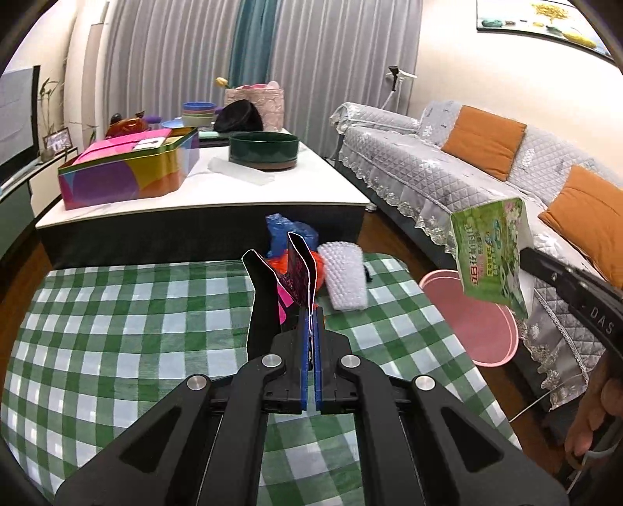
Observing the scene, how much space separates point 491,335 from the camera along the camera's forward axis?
40.3cm

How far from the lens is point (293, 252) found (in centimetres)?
13.3

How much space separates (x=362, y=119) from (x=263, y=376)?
1783 millimetres

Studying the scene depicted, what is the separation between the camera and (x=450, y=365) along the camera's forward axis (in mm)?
243

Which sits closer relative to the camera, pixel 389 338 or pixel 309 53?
pixel 389 338

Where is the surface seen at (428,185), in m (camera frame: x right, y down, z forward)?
(0.469, -0.275, 0.850)

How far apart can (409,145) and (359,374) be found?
1324 mm

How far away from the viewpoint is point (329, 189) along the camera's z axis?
376 mm

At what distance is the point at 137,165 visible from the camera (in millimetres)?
253

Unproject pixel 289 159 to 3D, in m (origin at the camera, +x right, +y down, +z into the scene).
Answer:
(-0.042, -0.180, 0.431)

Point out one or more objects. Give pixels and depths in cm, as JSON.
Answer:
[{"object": "green checked cloth", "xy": [129, 331], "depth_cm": 22.0}, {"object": "pink bin", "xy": [479, 323], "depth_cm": 44.4}]

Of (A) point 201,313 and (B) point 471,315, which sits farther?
(B) point 471,315

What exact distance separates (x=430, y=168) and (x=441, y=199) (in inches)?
5.55

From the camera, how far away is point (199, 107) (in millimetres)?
617

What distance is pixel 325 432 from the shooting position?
6.96 inches

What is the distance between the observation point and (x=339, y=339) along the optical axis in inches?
3.76

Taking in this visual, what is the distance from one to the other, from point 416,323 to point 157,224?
0.38 metres

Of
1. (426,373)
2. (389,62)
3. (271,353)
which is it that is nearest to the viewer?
(271,353)
